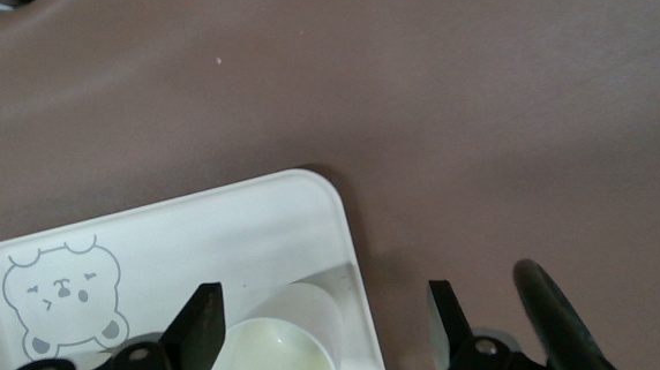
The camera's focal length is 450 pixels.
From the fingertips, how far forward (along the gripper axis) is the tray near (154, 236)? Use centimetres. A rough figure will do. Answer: 16 cm
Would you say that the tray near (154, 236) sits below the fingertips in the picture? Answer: no
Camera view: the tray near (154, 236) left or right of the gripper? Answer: left
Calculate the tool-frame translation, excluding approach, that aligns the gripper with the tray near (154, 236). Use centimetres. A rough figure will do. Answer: left 14 cm, then down 4 cm
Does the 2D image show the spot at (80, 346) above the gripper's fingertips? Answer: no
